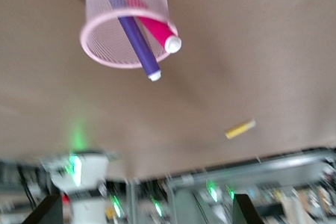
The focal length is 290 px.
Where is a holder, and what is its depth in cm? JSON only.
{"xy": [123, 6], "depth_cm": 23.0}
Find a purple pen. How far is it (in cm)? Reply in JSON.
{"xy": [130, 31], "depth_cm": 25.7}
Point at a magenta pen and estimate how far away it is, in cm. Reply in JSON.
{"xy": [156, 31], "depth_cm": 25.2}
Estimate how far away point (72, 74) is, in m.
0.502
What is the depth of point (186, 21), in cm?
40.6
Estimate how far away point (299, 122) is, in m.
0.984
